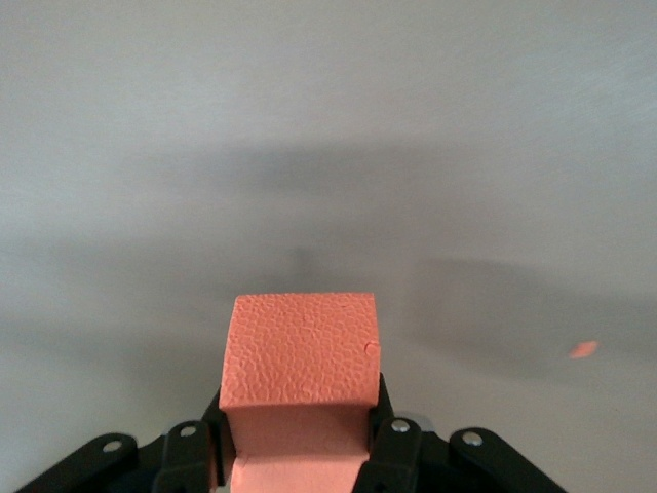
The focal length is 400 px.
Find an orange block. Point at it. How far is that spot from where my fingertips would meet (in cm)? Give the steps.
Where the fingertips would meet: at (304, 392), depth: about 16.4 cm
Orange block: at (300, 380), depth: about 12.6 cm
Forward = object depth - fingertip depth = 12.6 - 16.4 = -3.8 cm
Right of the fingertips: about 0.1 cm
Down from the fingertips: about -1.8 cm
Total distance = sqrt(forward^2 + right^2 + down^2) = sqrt((-3.8)^2 + 0.1^2 + (-1.8)^2) = 4.2 cm
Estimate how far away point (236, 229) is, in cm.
32.5
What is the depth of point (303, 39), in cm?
26.7
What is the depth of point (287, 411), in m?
0.12
